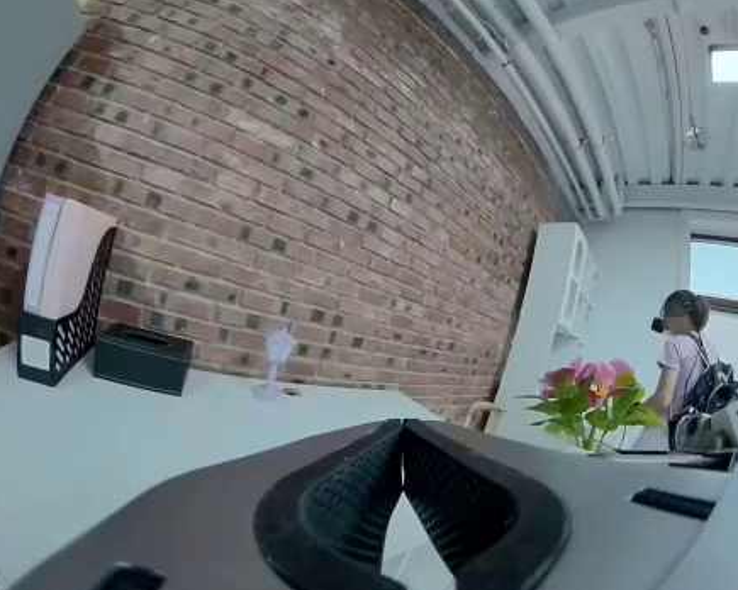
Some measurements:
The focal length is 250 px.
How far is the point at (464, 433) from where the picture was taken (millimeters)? 93
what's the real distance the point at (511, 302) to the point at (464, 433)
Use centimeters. 166
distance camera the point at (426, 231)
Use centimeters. 104
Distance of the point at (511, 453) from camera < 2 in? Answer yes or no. no
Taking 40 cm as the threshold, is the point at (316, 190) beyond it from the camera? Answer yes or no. yes
